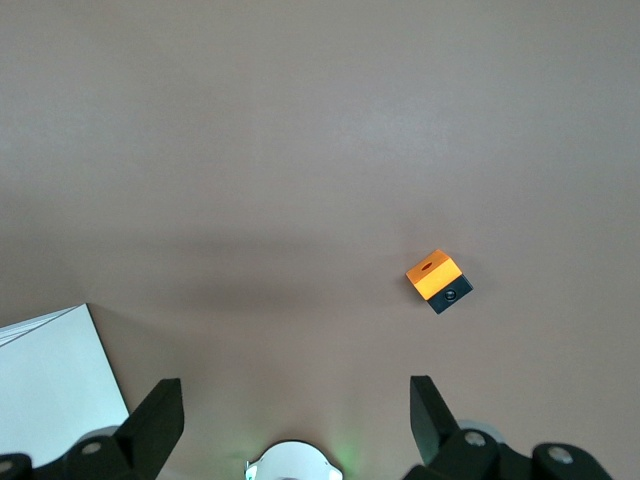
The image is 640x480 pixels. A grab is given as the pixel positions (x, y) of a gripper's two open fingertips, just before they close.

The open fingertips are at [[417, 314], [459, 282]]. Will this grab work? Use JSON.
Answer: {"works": false, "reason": "finger_hits_object"}

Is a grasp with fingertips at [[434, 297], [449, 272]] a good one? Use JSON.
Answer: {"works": false, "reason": "too_narrow"}

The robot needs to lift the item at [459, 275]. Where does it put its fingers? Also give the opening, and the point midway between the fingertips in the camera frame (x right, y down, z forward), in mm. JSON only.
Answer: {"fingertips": [[417, 298], [461, 264]], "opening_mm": 90, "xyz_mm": [192, 66, 637]}

